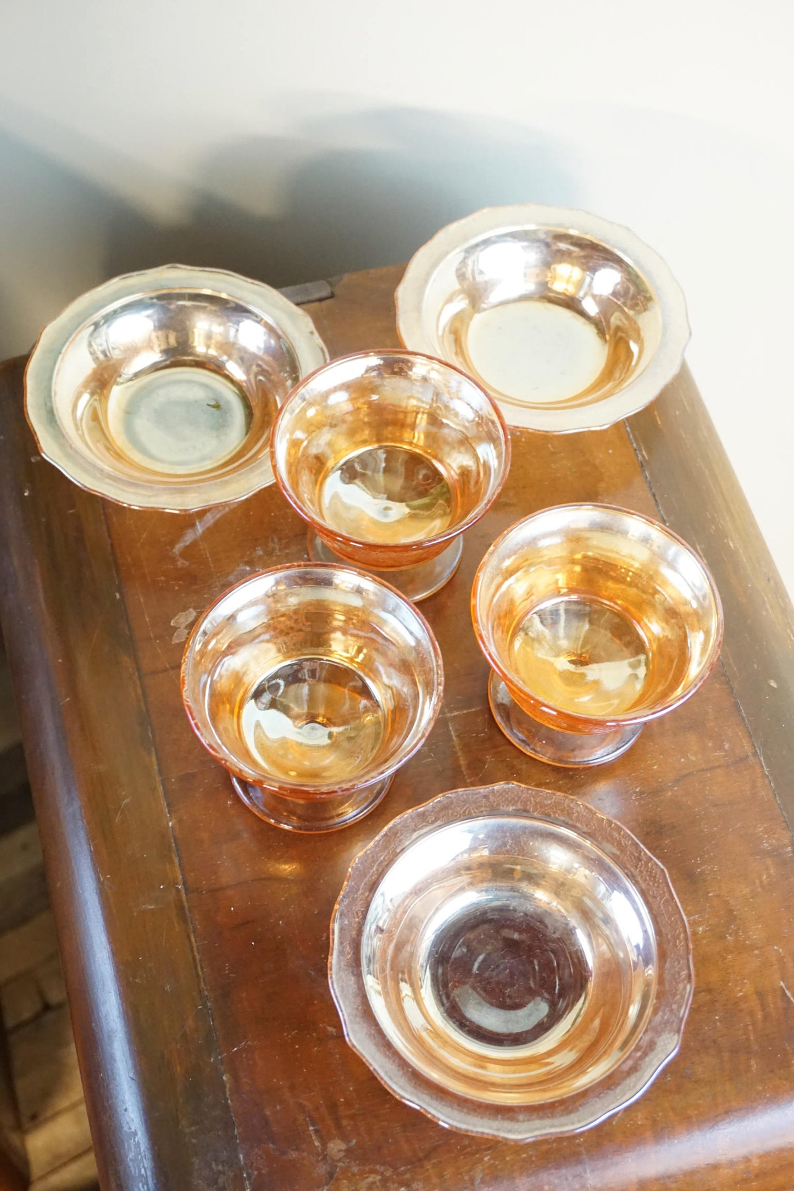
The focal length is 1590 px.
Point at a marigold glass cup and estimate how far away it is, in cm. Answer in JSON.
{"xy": [311, 692], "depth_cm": 59.1}
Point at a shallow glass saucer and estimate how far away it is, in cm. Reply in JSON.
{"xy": [511, 962], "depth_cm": 56.0}
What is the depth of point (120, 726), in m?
0.594
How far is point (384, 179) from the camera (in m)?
0.728
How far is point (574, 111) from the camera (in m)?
0.688
